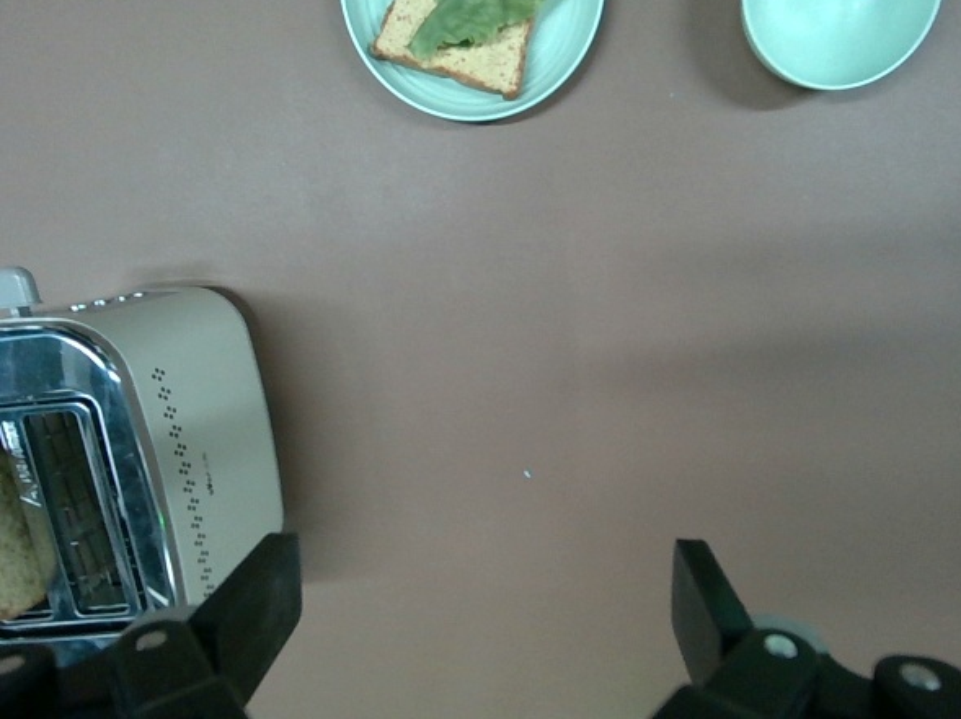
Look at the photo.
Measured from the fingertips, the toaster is 33.1 centimeters away.
